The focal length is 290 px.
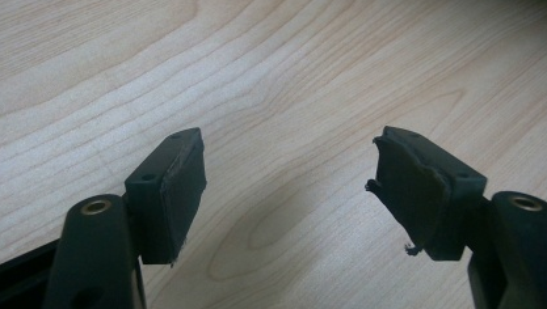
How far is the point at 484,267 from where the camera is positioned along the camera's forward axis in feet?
0.217

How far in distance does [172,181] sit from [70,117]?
0.092 m

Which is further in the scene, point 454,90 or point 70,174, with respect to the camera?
point 454,90

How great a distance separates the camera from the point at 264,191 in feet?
0.449

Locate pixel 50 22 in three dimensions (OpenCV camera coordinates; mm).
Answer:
(-114, -67, 144)

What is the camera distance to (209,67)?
150 mm

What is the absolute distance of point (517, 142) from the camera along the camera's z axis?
16.6cm

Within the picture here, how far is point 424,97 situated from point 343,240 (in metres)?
0.096

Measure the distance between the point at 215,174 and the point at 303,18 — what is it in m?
0.104

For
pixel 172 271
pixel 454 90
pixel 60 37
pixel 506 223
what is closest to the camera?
pixel 506 223

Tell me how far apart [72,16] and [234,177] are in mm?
119

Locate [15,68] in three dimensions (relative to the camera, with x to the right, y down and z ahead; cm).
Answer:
(-12.4, -4.1, 13.5)

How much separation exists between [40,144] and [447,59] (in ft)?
0.737

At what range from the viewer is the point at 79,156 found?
129 millimetres

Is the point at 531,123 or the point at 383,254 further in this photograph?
the point at 531,123

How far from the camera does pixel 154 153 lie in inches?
3.40

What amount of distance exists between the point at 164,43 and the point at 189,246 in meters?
0.104

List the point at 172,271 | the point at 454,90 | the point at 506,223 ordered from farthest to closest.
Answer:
1. the point at 454,90
2. the point at 172,271
3. the point at 506,223

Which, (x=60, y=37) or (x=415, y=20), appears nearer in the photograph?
(x=60, y=37)

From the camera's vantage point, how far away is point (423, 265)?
0.138m

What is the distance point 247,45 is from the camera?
157mm

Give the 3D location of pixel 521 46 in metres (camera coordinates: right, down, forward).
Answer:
(0.162, -0.071, 0.185)

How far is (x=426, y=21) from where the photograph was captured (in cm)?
17.9
